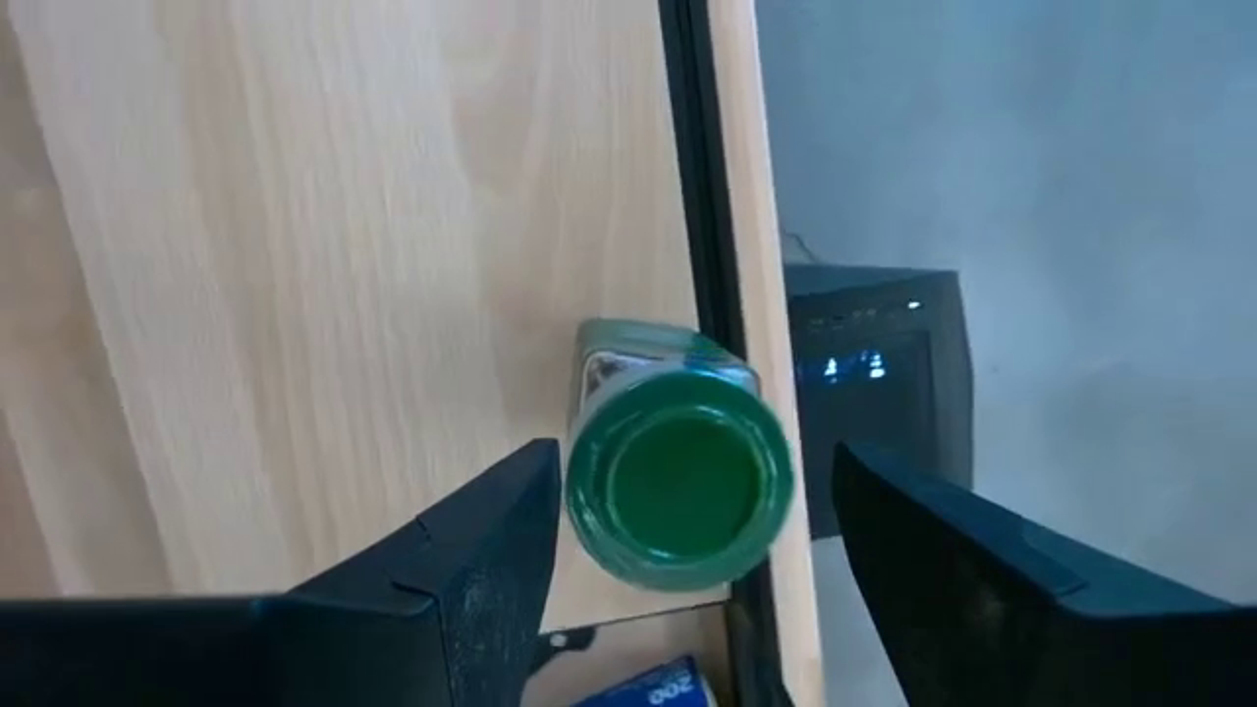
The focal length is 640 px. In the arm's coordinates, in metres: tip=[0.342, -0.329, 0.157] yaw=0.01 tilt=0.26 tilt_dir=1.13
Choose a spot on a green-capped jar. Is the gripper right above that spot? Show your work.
Green-capped jar: at (676, 478)
Going straight down, the gripper lands at: (693, 450)
Offset right in the image: about -0.003 m
Offset up in the image: about -0.005 m
Image right, in the arm's axes = (cos(yaw), sin(yaw)) = (cos(0.01), sin(0.01)) = (1.000, 0.010)
Image up, in the arm's axes = (-sin(yaw), cos(yaw)) = (-0.010, 1.000)
Move = offset right * image right + offset up * image up = -0.003 * (1.000, 0.010) + (-0.005) * (-0.010, 1.000) = (-0.003, -0.005) m
Goal = tip + move = (0.342, -0.329) + (-0.003, -0.005) = (0.339, -0.334) m
Distance to move = sqrt((-0.003)^2 + (-0.005)^2) = 0.006 m
Lined up (within 0.02 m)? 0.006 < 0.02, so yes
